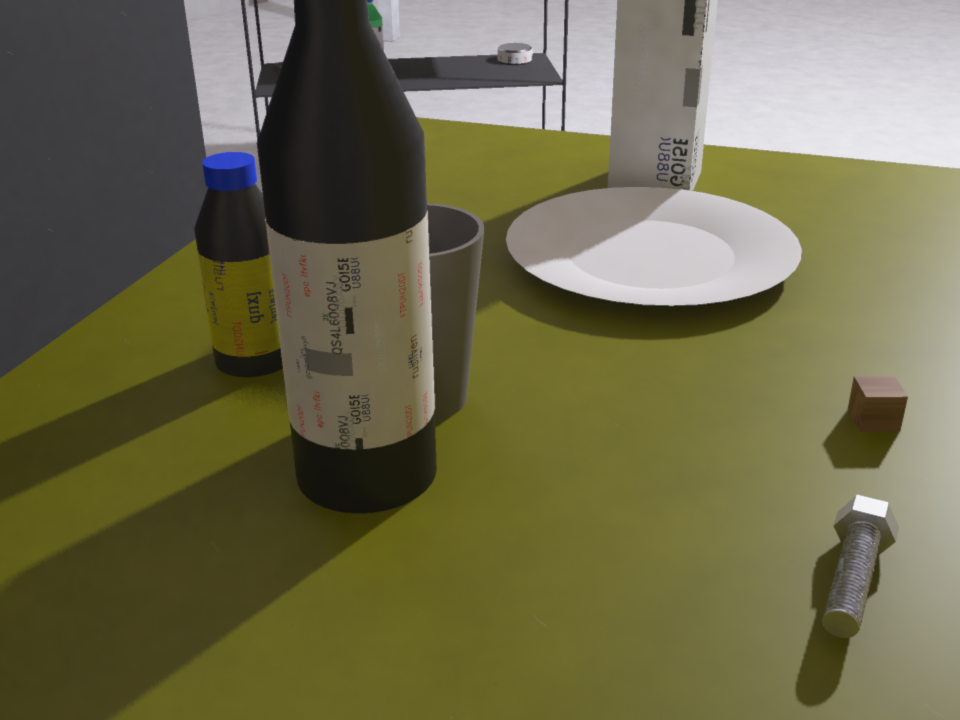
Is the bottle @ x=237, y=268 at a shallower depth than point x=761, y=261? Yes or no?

Yes

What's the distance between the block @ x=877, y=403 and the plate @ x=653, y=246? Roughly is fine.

That's roughly 0.27 metres.

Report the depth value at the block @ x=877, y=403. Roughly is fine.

0.60 metres from the camera.

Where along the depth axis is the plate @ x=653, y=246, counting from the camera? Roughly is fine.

Around 0.83 metres.

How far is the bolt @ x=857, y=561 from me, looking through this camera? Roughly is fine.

It's about 0.48 metres away.

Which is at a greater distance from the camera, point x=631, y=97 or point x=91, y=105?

Point x=91, y=105 is more distant.

